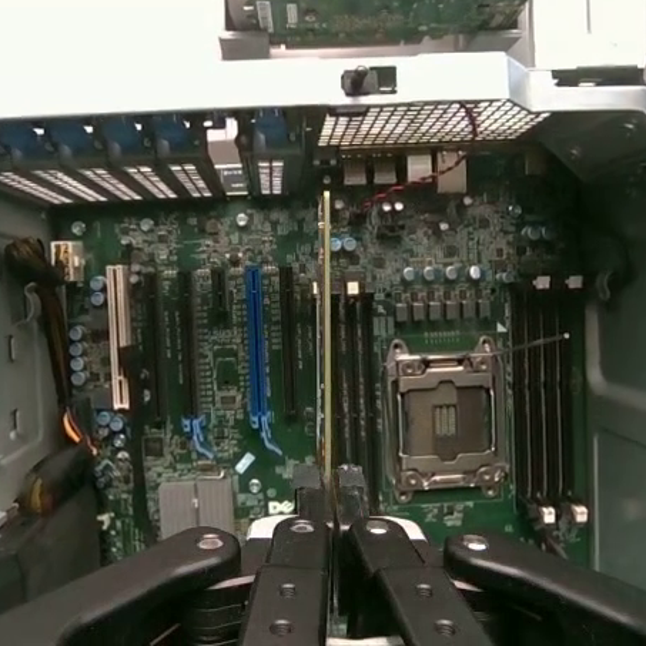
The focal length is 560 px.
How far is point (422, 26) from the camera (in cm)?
32.4
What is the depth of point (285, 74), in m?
0.196
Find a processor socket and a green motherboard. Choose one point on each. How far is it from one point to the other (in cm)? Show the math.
Processor socket: pixel (445, 442), depth: about 35.0 cm
Green motherboard: pixel (435, 268), depth: about 34.9 cm
Offset in the image plane: about 10.9 cm
Depth offset = 35.0 - 34.9 = 0.1 cm
Total distance = sqrt(offset in the image plane^2 + depth offset^2) = sqrt(10.9^2 + 0.1^2) = 10.9 cm
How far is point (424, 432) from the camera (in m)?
0.350
